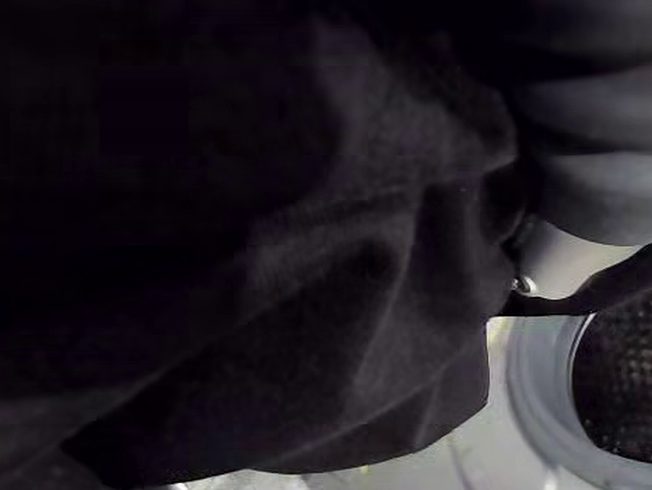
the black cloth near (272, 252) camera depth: 6.6 cm
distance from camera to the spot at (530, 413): 34.0 cm
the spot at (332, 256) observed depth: 6.9 cm
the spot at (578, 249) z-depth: 7.6 cm
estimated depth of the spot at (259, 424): 7.9 cm
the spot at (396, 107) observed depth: 6.2 cm
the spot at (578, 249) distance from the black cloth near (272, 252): 5.7 cm
